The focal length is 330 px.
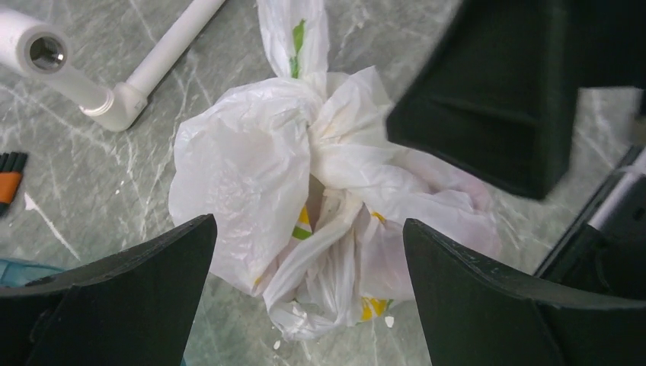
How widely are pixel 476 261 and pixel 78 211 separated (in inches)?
15.18

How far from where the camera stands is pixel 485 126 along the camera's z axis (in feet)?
0.366

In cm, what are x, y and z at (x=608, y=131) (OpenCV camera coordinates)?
(31.4, -5.9, 35.7)

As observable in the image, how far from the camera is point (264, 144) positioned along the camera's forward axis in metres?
0.221

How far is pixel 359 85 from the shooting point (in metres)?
0.242

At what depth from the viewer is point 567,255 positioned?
1.046ft

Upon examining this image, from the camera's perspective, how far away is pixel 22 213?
0.338 meters

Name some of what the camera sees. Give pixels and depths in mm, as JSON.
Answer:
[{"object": "bag", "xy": [251, 174], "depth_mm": 216}]

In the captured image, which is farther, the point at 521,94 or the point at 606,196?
the point at 606,196

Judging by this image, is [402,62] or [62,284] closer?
[62,284]

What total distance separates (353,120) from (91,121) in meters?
0.313

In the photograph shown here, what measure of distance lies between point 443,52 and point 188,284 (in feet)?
0.402

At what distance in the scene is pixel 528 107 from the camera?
0.314 ft

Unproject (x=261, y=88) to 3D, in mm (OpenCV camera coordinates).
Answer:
(-44, -69, 237)

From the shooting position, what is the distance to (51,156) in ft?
1.165

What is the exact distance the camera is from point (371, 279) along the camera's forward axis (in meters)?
0.244

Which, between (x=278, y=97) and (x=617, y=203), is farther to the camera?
(x=617, y=203)

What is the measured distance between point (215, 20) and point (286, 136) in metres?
0.269
